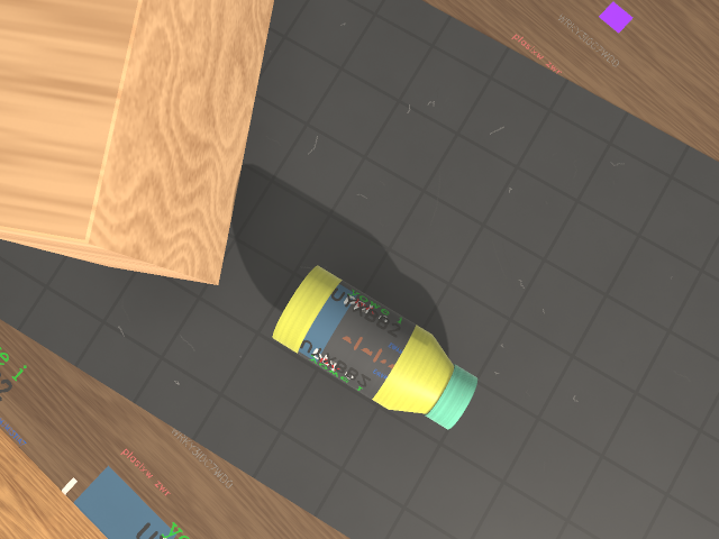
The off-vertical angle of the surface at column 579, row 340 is 90 deg.
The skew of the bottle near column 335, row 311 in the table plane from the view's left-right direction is 31 deg.
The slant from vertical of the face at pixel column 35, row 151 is 90 deg.
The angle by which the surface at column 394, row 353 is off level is 11 deg.
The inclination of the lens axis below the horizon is 84 deg.
